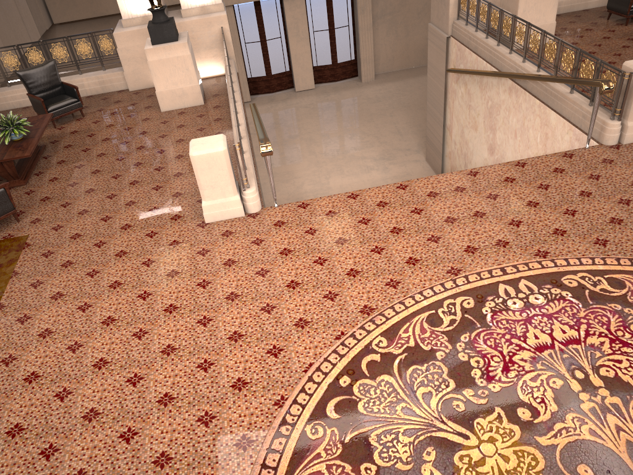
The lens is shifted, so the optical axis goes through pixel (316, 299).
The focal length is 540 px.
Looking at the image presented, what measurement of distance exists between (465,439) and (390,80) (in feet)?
51.0

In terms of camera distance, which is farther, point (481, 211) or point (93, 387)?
point (481, 211)

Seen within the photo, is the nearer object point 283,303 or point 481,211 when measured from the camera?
point 283,303

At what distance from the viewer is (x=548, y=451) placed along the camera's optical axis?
3.46m

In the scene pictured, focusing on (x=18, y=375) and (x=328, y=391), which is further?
(x=18, y=375)

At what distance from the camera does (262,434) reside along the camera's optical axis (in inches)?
150

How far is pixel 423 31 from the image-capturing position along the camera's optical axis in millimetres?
17038

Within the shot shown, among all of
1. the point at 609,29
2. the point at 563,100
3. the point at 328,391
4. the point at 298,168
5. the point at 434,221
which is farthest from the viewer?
the point at 298,168

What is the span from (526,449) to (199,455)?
2160 millimetres

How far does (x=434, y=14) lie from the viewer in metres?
10.6

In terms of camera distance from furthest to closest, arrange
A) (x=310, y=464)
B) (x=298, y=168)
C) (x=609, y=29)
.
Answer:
(x=298, y=168), (x=609, y=29), (x=310, y=464)

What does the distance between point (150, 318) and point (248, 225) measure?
159 cm

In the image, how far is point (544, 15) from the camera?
8.87 metres

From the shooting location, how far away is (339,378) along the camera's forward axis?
411 cm

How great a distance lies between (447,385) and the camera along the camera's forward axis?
3949mm

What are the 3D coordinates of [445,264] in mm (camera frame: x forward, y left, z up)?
(5000, -1183, 327)

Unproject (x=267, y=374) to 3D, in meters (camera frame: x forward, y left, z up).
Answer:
(4.22, 0.38, -0.58)

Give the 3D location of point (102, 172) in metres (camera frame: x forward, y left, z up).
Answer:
(7.33, 2.88, 1.72)

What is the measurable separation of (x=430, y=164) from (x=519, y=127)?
438 centimetres

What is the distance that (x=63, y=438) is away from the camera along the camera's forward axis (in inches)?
156

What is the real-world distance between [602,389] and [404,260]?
2.04 m

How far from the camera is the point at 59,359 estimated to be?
15.2ft

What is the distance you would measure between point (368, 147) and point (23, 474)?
38.0ft
